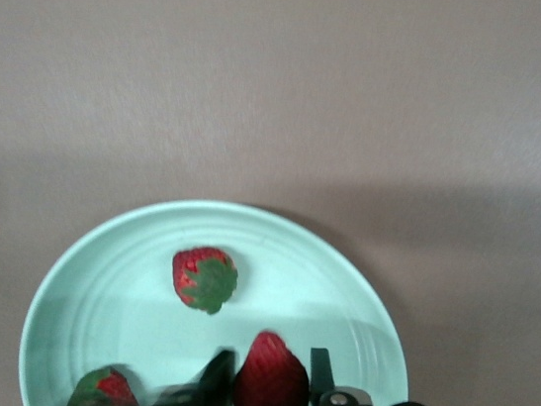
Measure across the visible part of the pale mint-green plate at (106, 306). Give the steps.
Actual size ≈ 17.6 cm
Edge pixels: (26, 322), (380, 300)
Apparent size = √((380 − 26)² + (322 − 300)²) = 355 px
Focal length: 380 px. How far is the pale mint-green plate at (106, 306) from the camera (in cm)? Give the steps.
Distance from the camera = focal length × actual size / apparent size = 380 × 17.6 / 355 = 18.8 cm
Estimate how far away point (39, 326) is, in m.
0.196
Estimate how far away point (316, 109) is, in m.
0.190
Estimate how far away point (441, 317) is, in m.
0.205
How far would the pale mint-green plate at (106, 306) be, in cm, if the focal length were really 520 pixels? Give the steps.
Distance from the camera = focal length × actual size / apparent size = 520 × 17.6 / 355 = 25.8 cm
